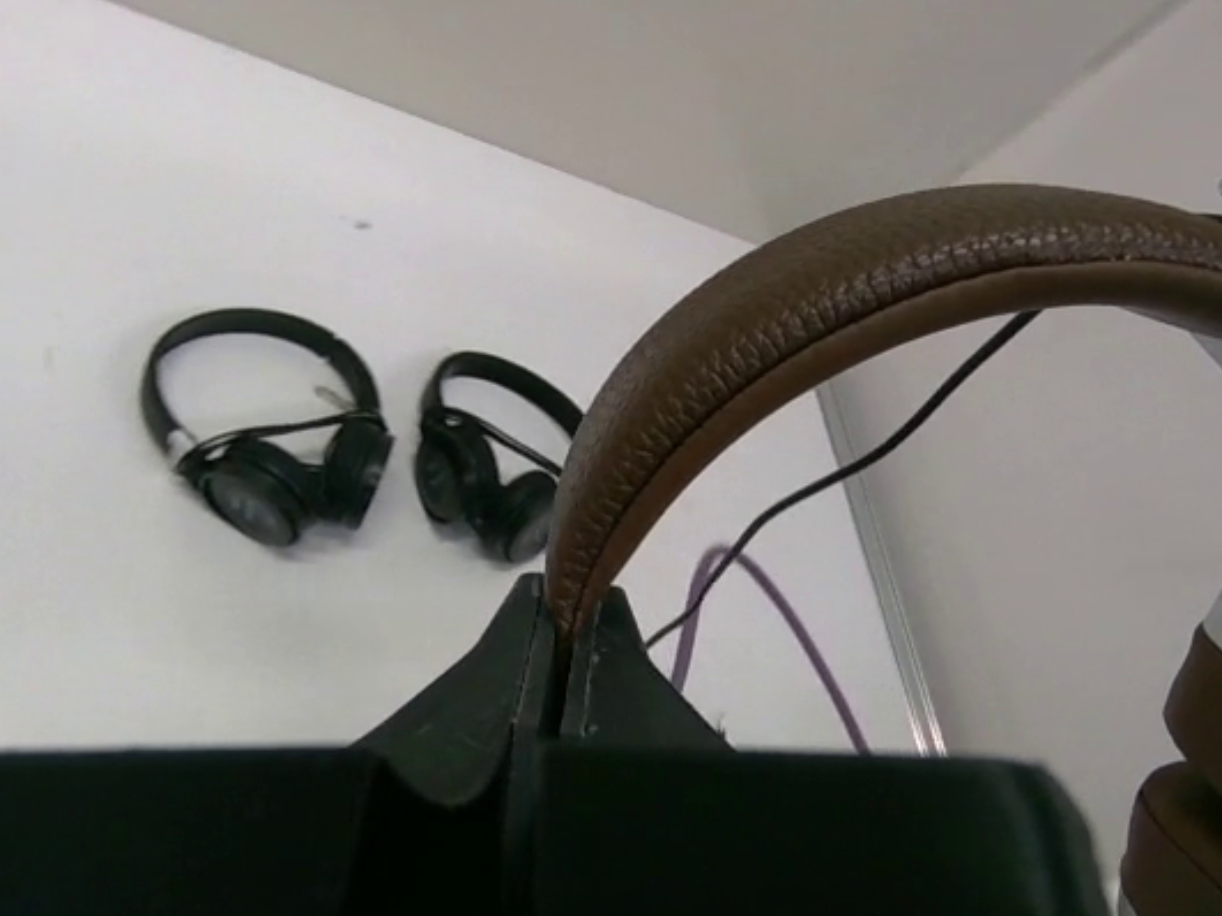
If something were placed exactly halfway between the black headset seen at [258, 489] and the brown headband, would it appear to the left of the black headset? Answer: no
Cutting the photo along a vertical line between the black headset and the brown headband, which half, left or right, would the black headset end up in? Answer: left
